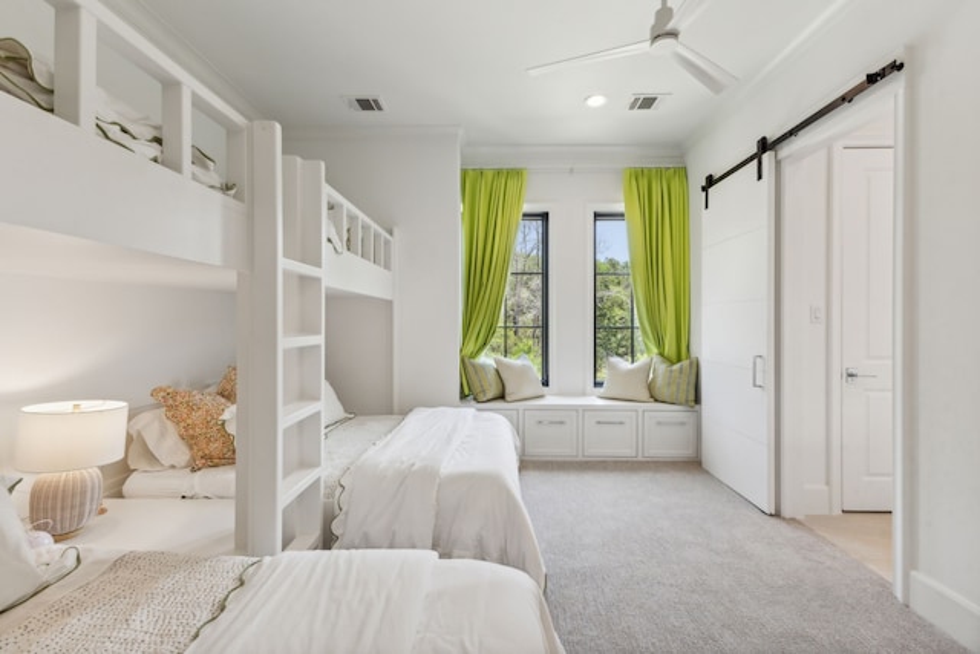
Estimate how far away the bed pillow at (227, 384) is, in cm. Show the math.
Opposite edges: (231, 366), (230, 403)
Real size ~ 20.7 cm
Size in pixels = sqrt((231 - 230)**2 + (403 - 366)**2) = 37 px
Focal length ~ 480 px
Depth = focal length * real size / size in pixels = 480 * 20.7 / 37 = 268.5 cm
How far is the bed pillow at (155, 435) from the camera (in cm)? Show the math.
Opposite edges: (127, 458), (192, 458)
Real size ~ 29.1 cm
Size in pixels = 192 - 127 = 65 px
Depth = focal length * real size / size in pixels = 480 * 29.1 / 65 = 214.9 cm
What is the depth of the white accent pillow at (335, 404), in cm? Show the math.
Opposite edges: (324, 381), (352, 418)
Real size ~ 32.0 cm
Size in pixels = sqrt((352 - 324)**2 + (418 - 381)**2) = 46 px
Depth = focal length * real size / size in pixels = 480 * 32.0 / 46 = 333.9 cm
